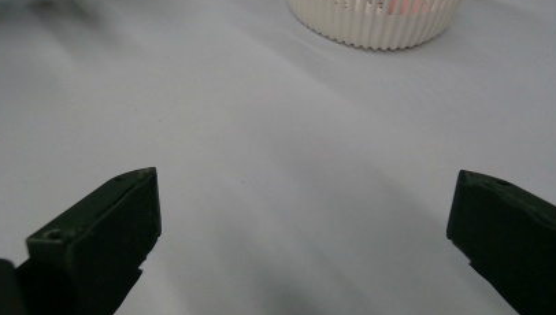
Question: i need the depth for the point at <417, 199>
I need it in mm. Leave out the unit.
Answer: 160

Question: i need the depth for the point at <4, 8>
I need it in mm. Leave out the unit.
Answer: 318

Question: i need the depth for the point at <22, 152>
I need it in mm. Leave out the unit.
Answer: 194

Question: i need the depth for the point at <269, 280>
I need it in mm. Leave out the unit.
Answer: 139

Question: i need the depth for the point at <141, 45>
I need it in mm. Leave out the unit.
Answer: 259

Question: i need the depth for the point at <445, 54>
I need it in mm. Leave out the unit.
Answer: 232

